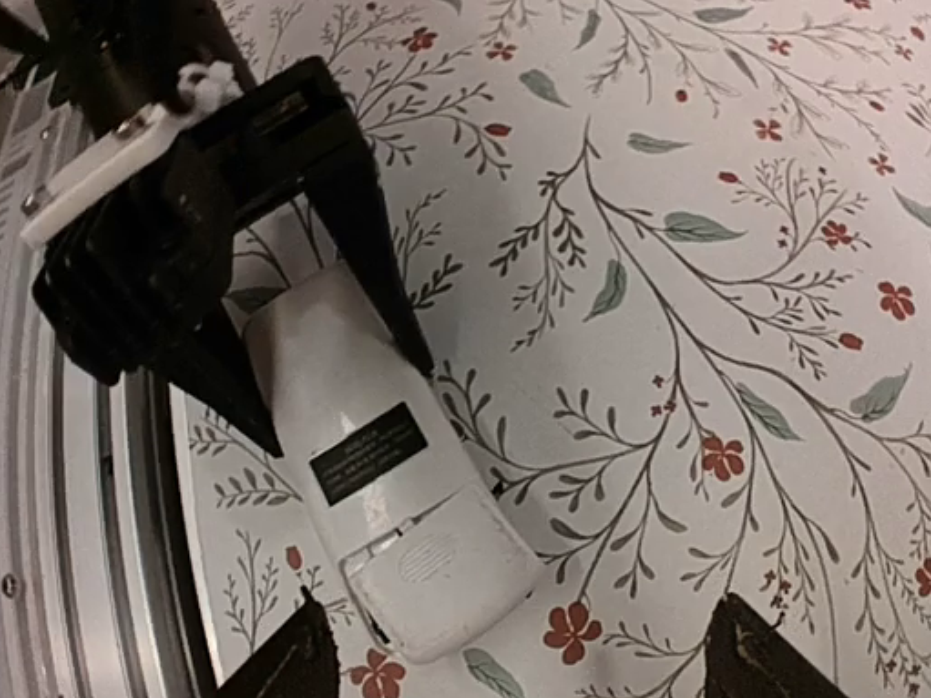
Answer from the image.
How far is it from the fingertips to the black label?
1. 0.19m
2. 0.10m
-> 2
